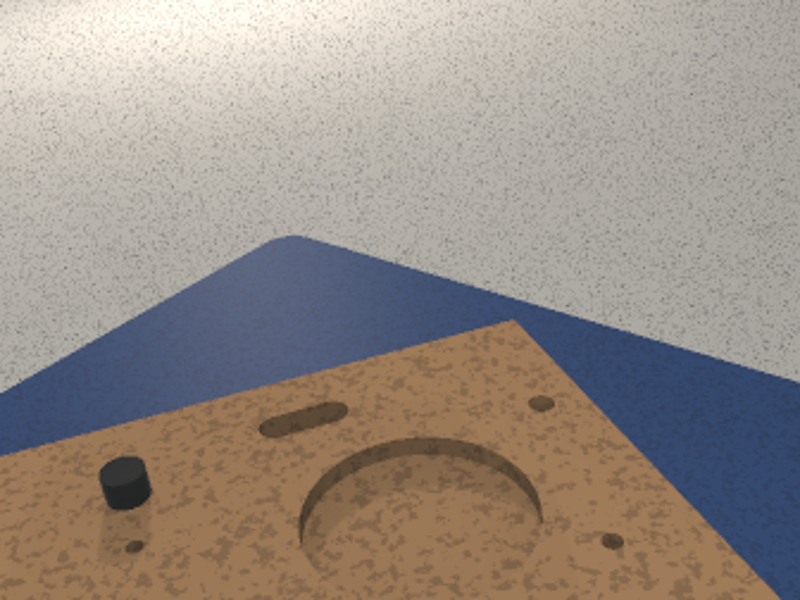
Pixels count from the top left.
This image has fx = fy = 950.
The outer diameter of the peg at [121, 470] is 1.0 centimeters.
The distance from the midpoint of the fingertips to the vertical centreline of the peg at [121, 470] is 10.3 centimeters.
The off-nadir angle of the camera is 60°.
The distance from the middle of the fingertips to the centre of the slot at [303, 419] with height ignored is 11.5 centimeters.
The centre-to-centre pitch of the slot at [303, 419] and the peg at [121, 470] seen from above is 4.5 centimeters.
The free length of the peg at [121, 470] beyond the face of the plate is 0.7 centimeters.
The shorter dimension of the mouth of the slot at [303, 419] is 0.9 centimeters.
